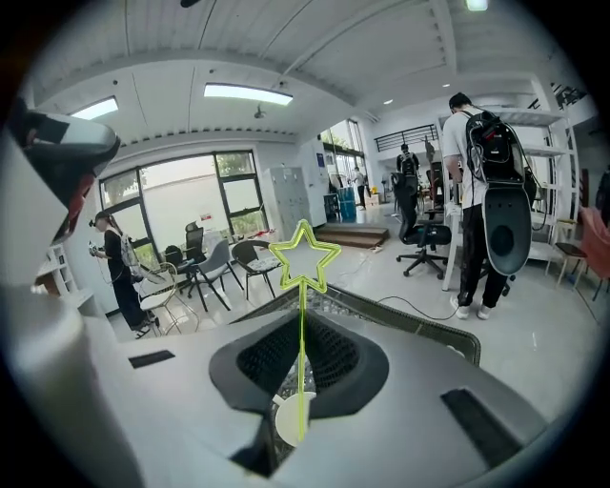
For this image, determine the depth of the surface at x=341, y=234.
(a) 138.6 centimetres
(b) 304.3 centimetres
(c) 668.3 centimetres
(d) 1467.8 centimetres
b
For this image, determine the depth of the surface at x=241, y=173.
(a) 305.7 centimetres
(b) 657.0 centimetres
a
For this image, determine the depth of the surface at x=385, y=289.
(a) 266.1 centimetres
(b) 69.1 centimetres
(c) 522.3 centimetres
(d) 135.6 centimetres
d
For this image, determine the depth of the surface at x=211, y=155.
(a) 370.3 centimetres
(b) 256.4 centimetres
b
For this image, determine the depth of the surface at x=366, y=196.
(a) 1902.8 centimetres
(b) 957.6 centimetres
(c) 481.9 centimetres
c
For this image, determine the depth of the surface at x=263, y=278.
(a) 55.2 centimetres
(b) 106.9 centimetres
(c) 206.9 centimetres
c
